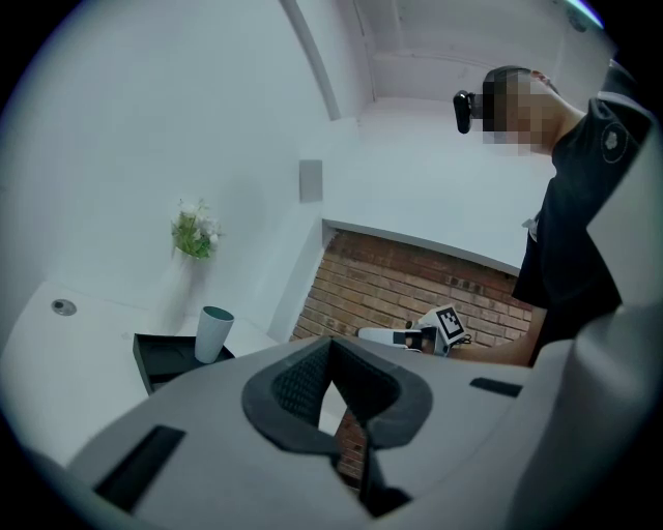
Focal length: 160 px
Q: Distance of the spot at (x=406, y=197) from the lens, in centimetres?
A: Approx. 71.4 centimetres.
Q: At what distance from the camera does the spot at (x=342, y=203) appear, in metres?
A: Approx. 0.813 metres.
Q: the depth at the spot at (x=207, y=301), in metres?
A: Approx. 0.505 metres.
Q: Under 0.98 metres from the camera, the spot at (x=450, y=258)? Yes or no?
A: Yes.
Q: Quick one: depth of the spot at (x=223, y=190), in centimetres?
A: Approx. 45.1 centimetres.
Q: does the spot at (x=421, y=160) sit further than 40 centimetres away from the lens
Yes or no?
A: Yes.
